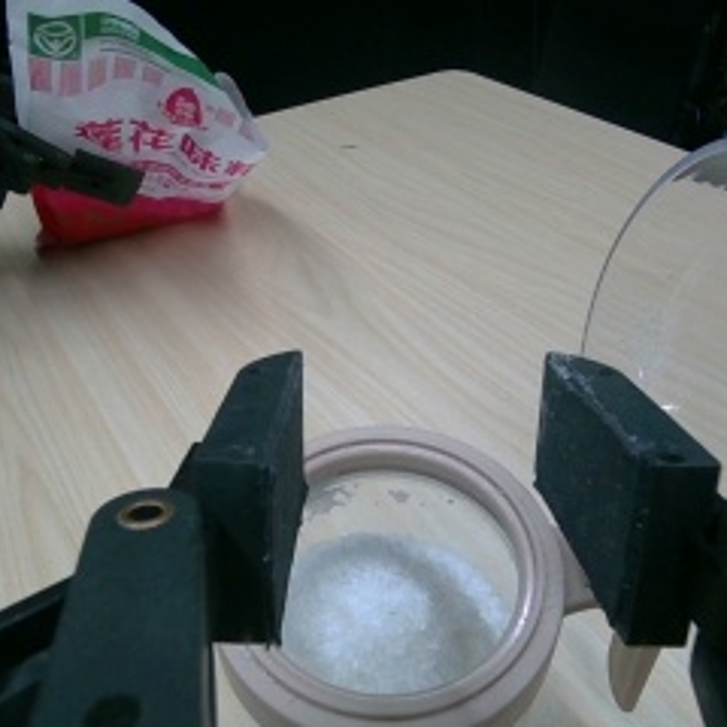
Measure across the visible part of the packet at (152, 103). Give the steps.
Actual span ≈ 11.6 cm
Endpoints: (22, 126), (237, 89)
Span in the image = √((237 - 22)² + (126 - 89)²) = 218 px
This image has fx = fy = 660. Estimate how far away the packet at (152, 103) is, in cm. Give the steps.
Depth = focal length · actual span / span in the image = 660 · 11.6 / 218 = 35.1 cm
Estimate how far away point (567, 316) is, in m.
0.367
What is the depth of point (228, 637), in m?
0.079
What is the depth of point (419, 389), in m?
0.323
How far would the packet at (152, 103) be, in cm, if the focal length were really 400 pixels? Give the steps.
Depth = focal length · actual span / span in the image = 400 · 11.6 / 218 = 21.3 cm
